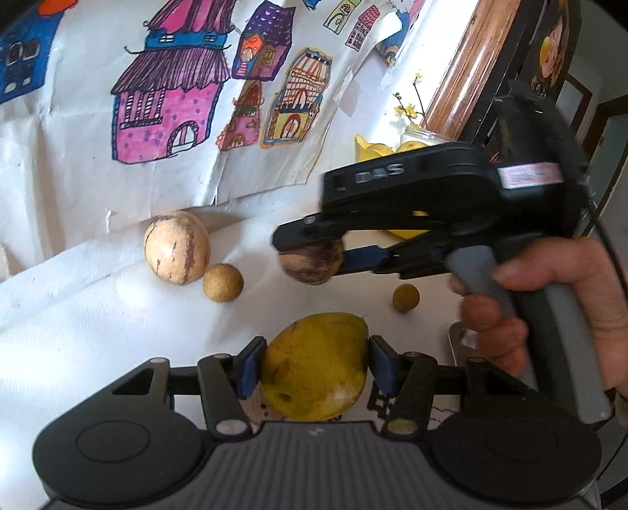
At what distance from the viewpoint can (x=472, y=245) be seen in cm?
14.2

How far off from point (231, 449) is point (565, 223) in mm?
172

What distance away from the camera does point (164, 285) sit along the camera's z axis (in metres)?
0.17

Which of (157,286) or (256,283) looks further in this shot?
(256,283)

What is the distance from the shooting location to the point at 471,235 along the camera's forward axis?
0.14 m

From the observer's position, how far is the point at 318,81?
0.775 ft

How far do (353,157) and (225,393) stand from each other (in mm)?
438

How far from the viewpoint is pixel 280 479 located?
0.04 meters

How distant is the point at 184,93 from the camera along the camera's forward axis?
0.433ft

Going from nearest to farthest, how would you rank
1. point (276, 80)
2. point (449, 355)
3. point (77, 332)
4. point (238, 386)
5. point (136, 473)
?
1. point (136, 473)
2. point (238, 386)
3. point (77, 332)
4. point (276, 80)
5. point (449, 355)

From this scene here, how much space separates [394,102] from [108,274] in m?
0.46

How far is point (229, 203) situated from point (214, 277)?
9.9 cm

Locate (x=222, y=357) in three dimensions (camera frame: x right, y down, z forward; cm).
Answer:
(-3.5, 3.1, 10.0)

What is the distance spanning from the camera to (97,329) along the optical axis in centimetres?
12.6

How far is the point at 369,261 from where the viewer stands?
0.21 meters

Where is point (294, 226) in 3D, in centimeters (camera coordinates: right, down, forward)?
(-1.5, -2.9, 17.9)

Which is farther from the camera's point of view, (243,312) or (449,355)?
(449,355)

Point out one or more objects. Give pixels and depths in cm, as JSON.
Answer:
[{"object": "yellow mango", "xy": [316, 365], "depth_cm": 11.5}]
